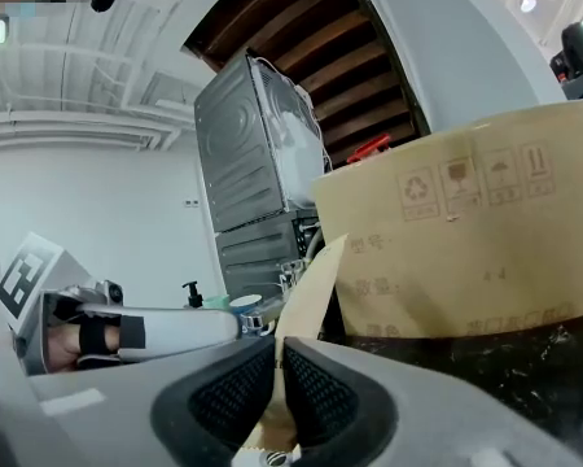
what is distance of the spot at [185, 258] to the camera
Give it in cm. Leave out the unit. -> 220.4
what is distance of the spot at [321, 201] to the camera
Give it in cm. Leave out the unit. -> 33.5
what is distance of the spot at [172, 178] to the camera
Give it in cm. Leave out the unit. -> 226.2
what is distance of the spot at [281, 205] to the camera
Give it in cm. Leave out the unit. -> 71.6
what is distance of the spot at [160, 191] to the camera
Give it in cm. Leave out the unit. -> 209.9
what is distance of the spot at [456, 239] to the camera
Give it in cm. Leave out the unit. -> 22.9
